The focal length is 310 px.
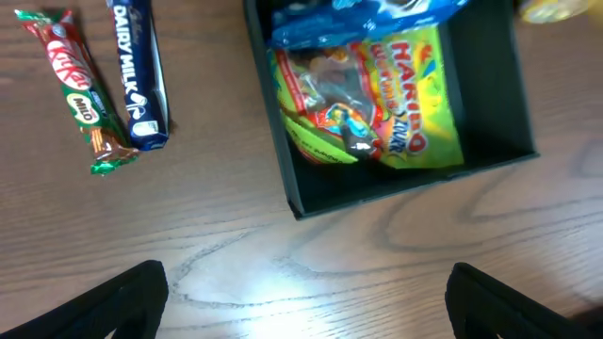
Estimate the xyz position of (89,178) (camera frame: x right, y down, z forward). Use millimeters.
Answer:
(-193, 8, 273)

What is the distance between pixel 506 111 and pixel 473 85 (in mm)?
46

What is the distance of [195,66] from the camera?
28.1cm

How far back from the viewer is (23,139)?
265mm

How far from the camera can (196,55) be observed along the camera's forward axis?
0.919 feet

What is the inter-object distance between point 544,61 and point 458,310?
1.166ft

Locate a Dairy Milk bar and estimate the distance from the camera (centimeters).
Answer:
(139, 75), 25.2 centimeters

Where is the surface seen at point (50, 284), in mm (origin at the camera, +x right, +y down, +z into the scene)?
(-228, 104, 273)

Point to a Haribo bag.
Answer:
[378,104]

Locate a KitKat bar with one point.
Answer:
[80, 89]

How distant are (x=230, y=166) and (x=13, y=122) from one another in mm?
189

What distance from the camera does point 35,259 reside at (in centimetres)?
27.0

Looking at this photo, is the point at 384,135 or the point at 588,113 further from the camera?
the point at 588,113

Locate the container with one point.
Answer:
(415, 178)

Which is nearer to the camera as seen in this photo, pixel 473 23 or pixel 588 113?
pixel 473 23

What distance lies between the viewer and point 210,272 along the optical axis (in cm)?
29.0

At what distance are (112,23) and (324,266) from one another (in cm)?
29.8

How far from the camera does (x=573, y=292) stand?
0.340 meters

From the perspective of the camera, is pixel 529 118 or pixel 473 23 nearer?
pixel 529 118

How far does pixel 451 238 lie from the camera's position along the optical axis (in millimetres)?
319

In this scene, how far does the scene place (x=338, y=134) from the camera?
268 millimetres
